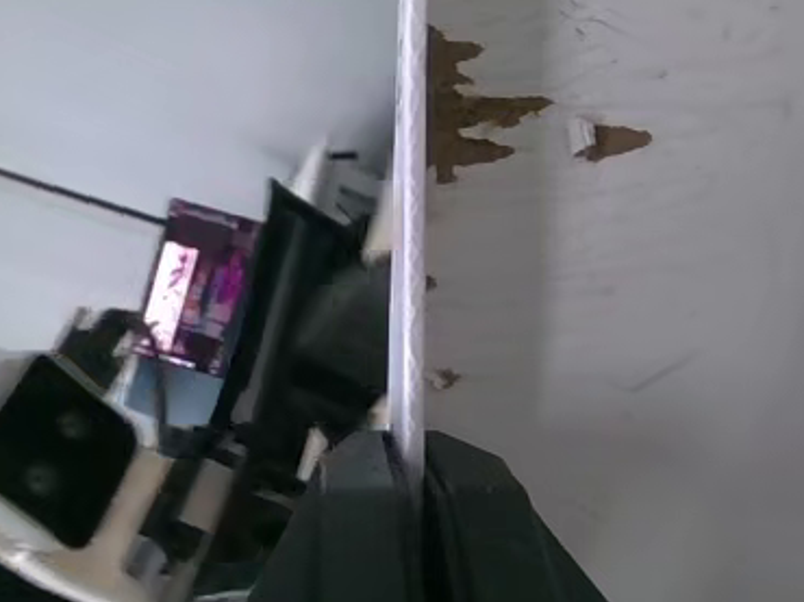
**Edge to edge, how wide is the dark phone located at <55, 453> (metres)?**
0.034 metres

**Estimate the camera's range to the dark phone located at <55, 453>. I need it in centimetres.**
21.0 centimetres

